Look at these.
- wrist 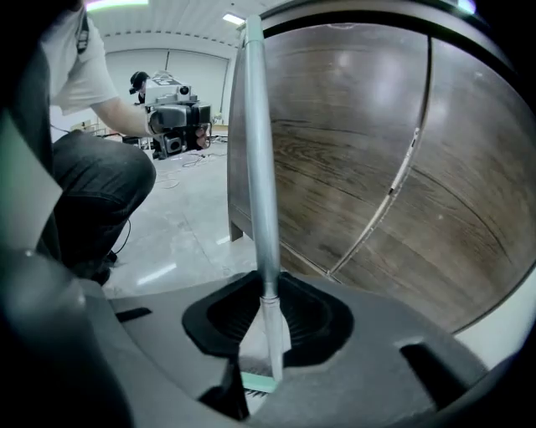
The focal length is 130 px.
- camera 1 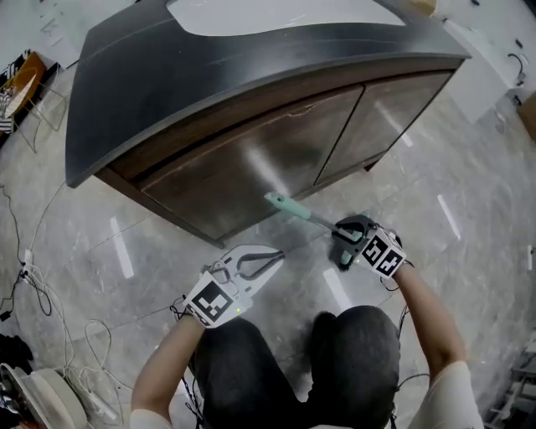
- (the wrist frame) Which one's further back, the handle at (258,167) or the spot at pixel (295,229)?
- The spot at pixel (295,229).
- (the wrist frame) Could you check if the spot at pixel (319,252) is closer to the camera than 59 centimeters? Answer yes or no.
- Yes.
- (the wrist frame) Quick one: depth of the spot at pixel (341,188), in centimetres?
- 18.3 centimeters.
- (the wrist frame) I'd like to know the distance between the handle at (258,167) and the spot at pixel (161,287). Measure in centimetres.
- 53.3 centimeters.
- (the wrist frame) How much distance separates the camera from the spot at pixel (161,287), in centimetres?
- 32.4 centimeters.
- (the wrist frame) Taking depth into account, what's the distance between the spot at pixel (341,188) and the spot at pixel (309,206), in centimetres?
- 6.9 centimeters.
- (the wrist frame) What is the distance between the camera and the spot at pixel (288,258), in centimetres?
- 32.1 centimeters.
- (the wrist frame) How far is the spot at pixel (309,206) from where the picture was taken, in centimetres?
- 23.4 centimeters.
